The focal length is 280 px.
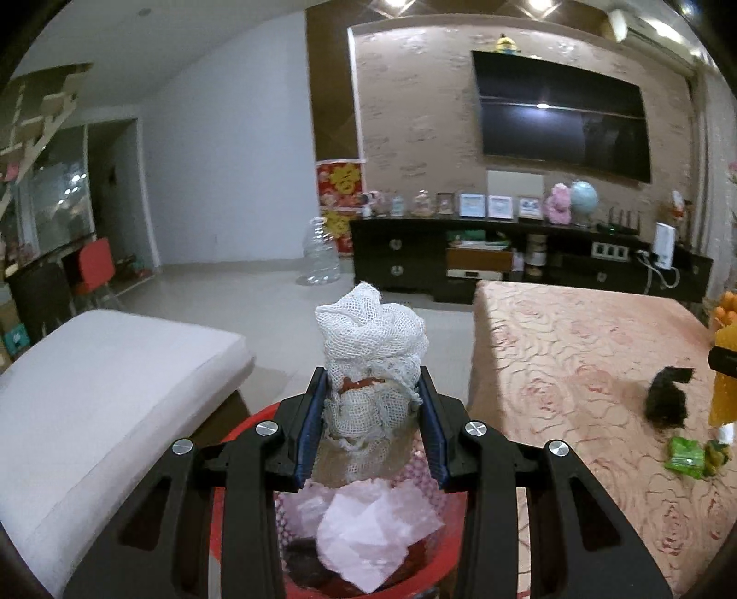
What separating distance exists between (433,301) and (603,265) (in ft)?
3.140

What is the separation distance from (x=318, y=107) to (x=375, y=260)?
1197 millimetres

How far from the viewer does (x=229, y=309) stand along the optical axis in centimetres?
164.4

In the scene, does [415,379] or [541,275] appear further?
[541,275]

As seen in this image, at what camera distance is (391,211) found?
1472mm

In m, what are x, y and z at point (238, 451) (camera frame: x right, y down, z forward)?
(-0.036, 0.039, 0.065)

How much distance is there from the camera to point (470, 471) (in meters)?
0.064

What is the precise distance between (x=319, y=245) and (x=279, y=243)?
56.1 centimetres

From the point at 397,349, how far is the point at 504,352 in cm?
34.6

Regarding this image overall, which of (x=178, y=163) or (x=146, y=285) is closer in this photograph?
(x=178, y=163)

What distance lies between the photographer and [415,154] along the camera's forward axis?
159.7 cm

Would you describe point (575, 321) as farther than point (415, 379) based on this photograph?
Yes

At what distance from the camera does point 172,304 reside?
6.057ft

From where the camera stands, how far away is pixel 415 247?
1416 mm

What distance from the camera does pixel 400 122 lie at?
153.3 cm

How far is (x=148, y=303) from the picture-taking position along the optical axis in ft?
6.374

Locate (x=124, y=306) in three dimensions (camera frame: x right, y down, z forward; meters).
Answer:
(-2.320, -0.008, 1.971)
